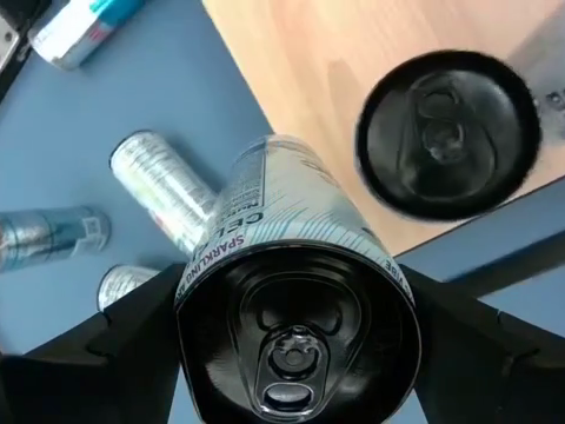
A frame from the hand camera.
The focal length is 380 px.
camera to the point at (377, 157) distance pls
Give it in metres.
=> 0.131
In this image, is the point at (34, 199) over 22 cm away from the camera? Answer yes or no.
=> yes
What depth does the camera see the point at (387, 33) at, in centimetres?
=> 27.2
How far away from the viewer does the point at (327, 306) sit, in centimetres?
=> 8.2
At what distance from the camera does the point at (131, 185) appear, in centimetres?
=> 33.0
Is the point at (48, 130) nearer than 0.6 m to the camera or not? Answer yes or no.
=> yes
